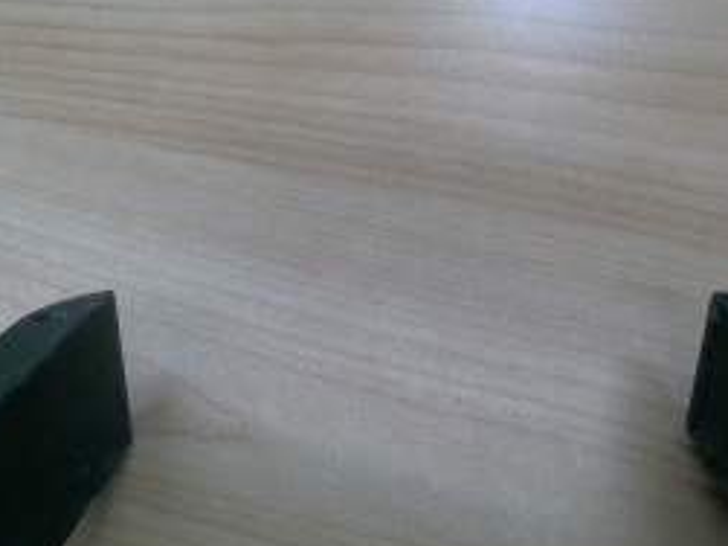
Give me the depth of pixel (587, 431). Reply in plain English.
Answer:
Maybe 9.9 centimeters.
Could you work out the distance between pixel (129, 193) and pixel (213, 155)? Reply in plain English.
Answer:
Best guess: 1.8 centimeters.
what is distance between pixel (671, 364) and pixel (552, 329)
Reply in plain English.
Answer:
Around 2.0 centimeters, point to point.
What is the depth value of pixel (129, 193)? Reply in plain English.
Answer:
Depth: 12.0 centimeters.
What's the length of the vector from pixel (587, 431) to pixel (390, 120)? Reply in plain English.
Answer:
Somewhere around 7.0 centimeters.
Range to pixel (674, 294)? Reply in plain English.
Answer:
Around 11.1 centimeters.
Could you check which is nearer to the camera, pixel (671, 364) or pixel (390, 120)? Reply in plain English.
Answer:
Should be pixel (671, 364).
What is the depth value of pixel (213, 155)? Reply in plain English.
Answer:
12.4 centimeters or so.
